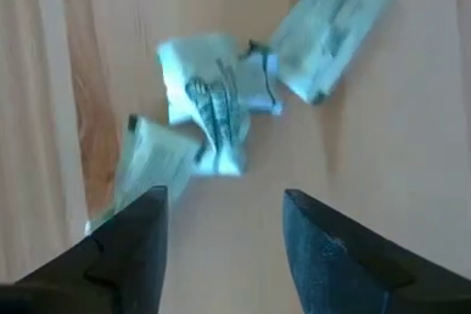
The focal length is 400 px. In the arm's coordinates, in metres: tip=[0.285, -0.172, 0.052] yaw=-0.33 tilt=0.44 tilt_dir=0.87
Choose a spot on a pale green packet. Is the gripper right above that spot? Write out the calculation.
Pale green packet: at (161, 153)
Where the gripper would land: (198, 195)
Error right in the picture: about -0.015 m
Error up in the picture: about 0.017 m
Picture right, in the arm's axes = (cos(yaw), sin(yaw)) = (cos(-0.33), sin(-0.33)) = (0.946, -0.324)
Picture up, in the arm's axes = (-sin(yaw), cos(yaw)) = (0.324, 0.946)
Move = error right * picture right + error up * picture up = -0.015 * (0.946, -0.324) + 0.017 * (0.324, 0.946) = (-0.009, 0.021) m
New position = tip + move = (0.285, -0.172) + (-0.009, 0.021) = (0.276, -0.151) m
Length of the move = sqrt((-0.009)^2 + 0.021^2) = 0.023 m
Lined up (within 0.02 m)? 0.023 >= 0.02, so no
